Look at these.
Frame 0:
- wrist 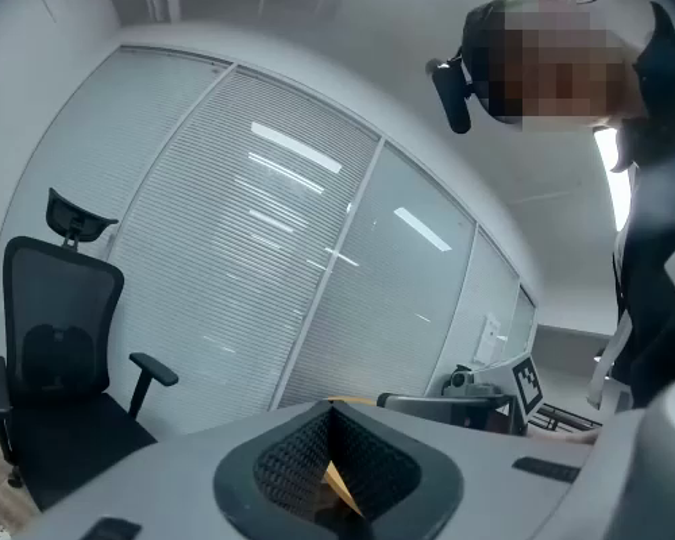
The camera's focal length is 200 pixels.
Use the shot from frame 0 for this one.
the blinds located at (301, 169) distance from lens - 111.5cm.
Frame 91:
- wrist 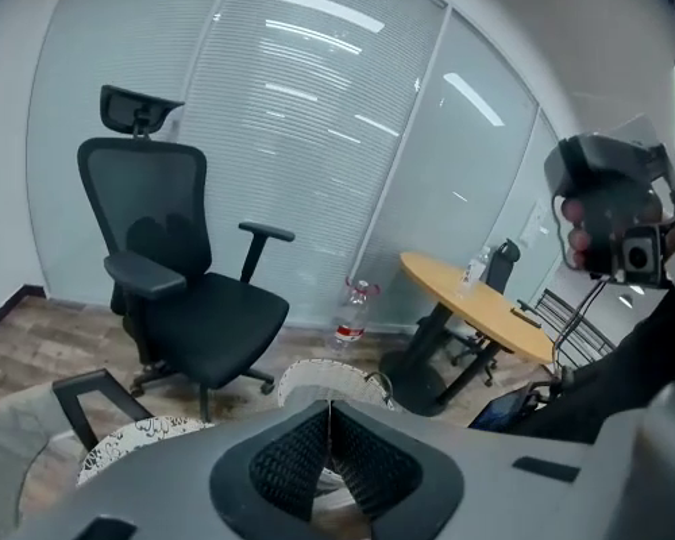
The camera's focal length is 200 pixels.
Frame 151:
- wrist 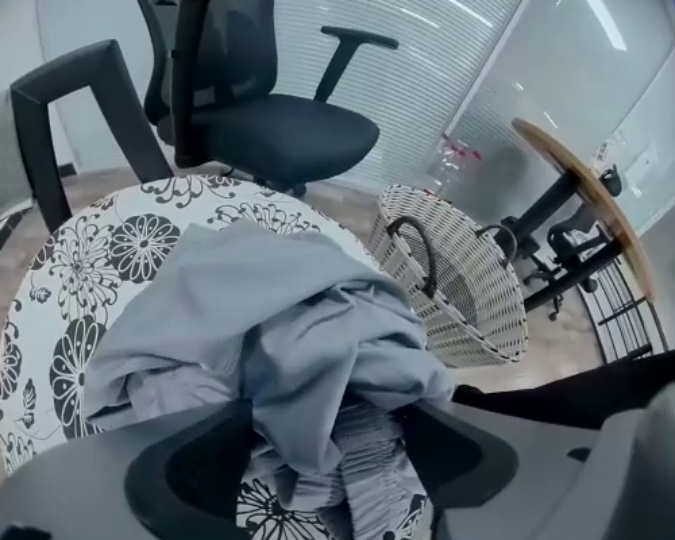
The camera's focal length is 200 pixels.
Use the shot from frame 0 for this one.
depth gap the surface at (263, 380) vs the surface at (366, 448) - 87.6cm.
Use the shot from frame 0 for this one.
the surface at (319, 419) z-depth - 8.2cm.
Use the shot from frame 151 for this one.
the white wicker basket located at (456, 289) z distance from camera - 58.2cm.
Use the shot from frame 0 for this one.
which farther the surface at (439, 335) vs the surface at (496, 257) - The surface at (496, 257).
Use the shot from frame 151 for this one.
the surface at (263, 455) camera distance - 6.6cm.
